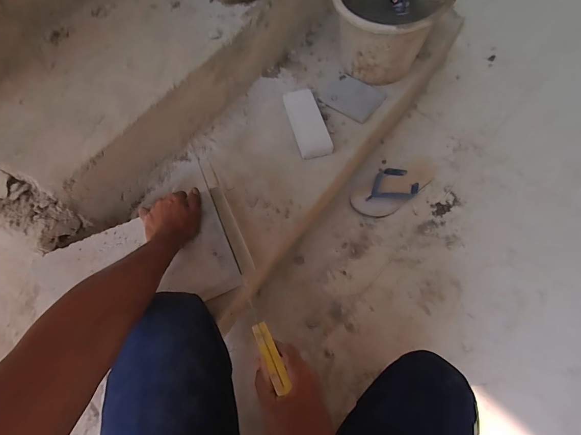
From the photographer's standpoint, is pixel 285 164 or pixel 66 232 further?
pixel 285 164

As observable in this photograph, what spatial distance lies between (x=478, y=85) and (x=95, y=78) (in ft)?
3.814

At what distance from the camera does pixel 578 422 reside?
684 mm

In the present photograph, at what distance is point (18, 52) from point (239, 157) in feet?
1.677

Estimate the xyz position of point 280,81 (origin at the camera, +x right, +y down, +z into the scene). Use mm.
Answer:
(-29, -375, 845)

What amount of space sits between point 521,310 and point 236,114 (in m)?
0.864

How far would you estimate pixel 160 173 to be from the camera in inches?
28.04

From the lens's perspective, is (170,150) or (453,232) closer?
(170,150)

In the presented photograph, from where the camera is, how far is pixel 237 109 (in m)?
0.799

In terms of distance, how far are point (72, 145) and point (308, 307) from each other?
2.013 feet

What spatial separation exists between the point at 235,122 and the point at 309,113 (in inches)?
7.56

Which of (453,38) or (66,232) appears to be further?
(453,38)

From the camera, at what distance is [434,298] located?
0.786 metres

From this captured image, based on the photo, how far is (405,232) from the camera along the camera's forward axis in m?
0.853

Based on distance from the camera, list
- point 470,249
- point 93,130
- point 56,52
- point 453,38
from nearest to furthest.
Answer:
point 93,130 < point 56,52 < point 470,249 < point 453,38

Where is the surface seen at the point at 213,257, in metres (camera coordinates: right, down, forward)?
(-0.147, 0.075, 0.569)

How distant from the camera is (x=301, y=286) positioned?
785 mm

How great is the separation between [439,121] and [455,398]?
80.3 cm

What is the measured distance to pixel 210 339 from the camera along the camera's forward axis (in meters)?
0.471

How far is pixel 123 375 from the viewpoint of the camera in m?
0.400

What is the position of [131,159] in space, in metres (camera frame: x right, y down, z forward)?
(-0.335, -0.122, 0.630)

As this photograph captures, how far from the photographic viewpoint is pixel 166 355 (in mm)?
397

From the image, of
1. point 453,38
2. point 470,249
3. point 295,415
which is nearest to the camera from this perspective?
point 295,415
